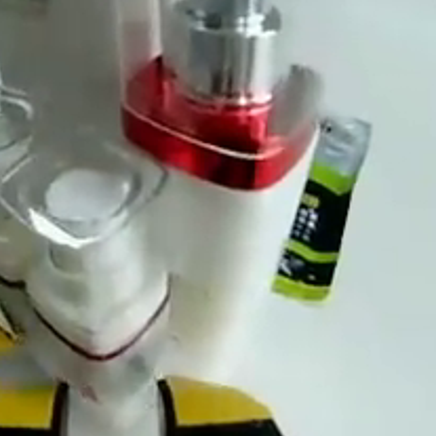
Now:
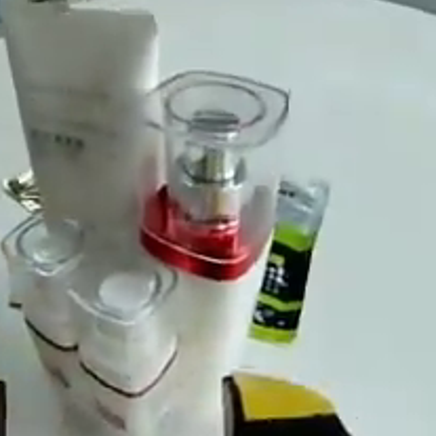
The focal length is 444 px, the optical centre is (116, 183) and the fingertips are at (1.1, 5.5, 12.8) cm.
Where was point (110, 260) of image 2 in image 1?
[71, 153]
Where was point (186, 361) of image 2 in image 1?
[184, 310]
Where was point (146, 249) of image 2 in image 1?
[127, 137]
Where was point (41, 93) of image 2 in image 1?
out of view
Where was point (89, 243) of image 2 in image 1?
[42, 127]
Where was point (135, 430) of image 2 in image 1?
[109, 405]
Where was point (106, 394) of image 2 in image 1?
[66, 355]
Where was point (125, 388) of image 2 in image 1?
[89, 348]
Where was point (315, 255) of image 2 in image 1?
[354, 201]
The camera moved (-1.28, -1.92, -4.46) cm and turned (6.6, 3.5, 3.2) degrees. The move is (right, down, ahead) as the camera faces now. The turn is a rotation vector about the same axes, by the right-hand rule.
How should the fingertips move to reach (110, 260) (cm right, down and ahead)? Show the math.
Match in image 1: (71, 153)
Lens distortion: small
Without the rotation = (71, 153) rotated by (-6.6, -3.5, -3.2) degrees = (43, 208)
Shift in x = 43 - 110 = -67 px
Pixels from centre = 43 - 116 = -73 px
Depth = (focal length · move right - pixels from centre · move ahead) / shift = (444 · (-1.28) - (-73) · (-4.46)) / (-67) = (-568.32 - 325.58) / (-67) = -893.9 / (-67) = 13.3 cm
Right of the camera = (x - centre x) · depth / focal length = (110 - 116) · 13.3 / 444 = -0.2 cm
Down from the camera = (y - centre y) · depth / focal length = (260 - 183) · 13.3 / 444 = 2.3 cm
Offset = (right, down, depth) - fingertips = (-0.2, 2.3, 13.3) - (1.1, 5.5, 12.8) = (-1.3, -3.2, 0.5) cm
Between the fingers? no
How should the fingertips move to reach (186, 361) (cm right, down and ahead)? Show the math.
Match in image 1: (184, 310)
Lens distortion: too large to triangulate
Estimated depth ≈ 15.7 cm
Right of the camera ≈ 2.7 cm
Down from the camera ≈ 6.7 cm
Offset = (right, down, depth) - fingertips = (2.7, 6.7, 15.7) - (1.1, 5.5, 12.8) = (1.6, 1.2, 2.9) cm
Between the fingers? no
